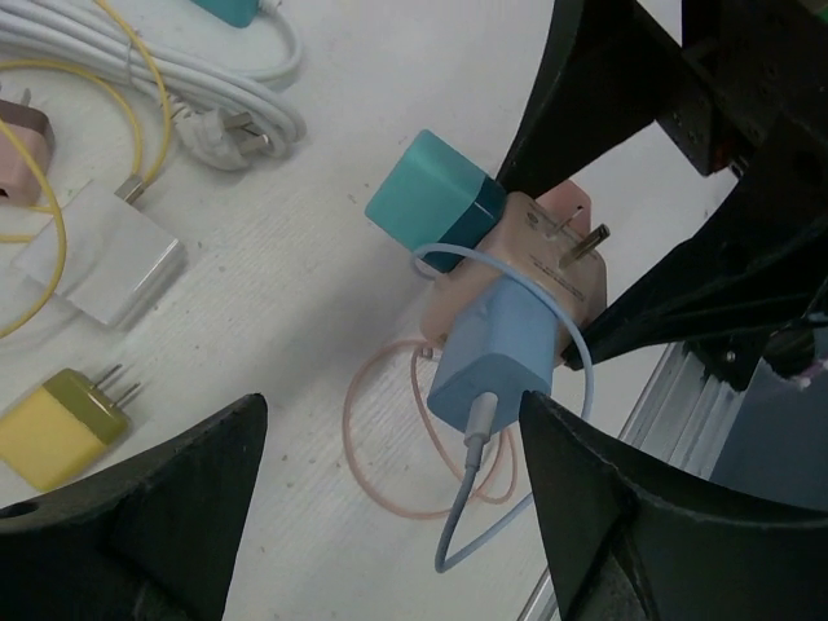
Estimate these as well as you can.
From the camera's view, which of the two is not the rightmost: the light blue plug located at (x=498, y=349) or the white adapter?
The white adapter
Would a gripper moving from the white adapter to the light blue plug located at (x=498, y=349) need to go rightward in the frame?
Yes
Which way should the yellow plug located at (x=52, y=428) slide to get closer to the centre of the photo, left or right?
Right
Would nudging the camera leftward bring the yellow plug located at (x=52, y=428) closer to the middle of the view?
Yes
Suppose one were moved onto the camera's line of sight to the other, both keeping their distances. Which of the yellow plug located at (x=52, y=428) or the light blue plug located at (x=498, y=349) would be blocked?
The yellow plug
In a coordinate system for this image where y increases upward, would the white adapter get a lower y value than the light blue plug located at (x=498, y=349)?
No
